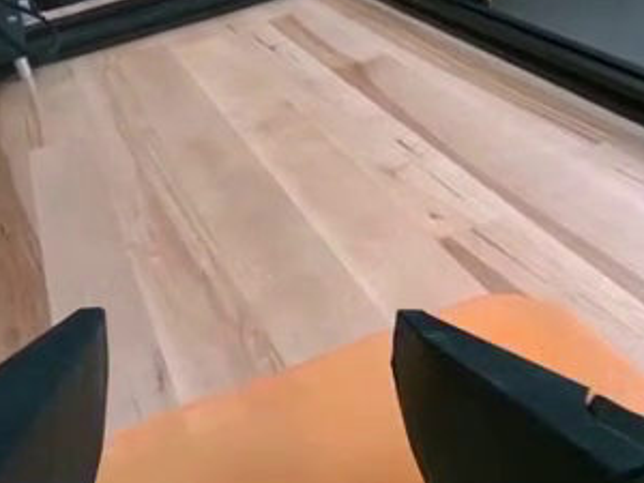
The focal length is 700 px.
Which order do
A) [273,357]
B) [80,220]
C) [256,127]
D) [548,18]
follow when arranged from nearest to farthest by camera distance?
[273,357] → [80,220] → [256,127] → [548,18]

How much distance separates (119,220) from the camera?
0.36 m

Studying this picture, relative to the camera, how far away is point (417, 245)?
0.33 metres

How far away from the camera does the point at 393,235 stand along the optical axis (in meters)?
0.33

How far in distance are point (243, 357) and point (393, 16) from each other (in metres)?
0.38

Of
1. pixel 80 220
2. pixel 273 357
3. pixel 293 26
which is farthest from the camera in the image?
pixel 293 26

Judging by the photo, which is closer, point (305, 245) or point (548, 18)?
point (305, 245)

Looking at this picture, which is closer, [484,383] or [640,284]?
[484,383]

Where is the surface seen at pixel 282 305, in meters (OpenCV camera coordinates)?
(-0.018, 0.027, 0.301)

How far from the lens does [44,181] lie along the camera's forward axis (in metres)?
0.41

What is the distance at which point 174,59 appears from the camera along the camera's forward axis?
54.7 centimetres

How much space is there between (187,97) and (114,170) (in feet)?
0.33

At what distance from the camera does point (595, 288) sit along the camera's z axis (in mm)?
295

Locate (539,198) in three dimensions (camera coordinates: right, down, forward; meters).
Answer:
(0.099, -0.021, 0.348)

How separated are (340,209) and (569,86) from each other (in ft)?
0.56

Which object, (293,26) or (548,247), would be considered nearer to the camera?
(548,247)

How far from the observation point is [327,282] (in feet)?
1.02

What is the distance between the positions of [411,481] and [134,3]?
542 mm

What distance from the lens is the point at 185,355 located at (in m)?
0.28

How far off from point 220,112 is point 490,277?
0.23 meters

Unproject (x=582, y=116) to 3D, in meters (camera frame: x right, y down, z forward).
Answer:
(0.138, -0.068, 0.405)

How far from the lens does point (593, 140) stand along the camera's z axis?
1.266ft

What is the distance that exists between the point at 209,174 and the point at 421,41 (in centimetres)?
20.9
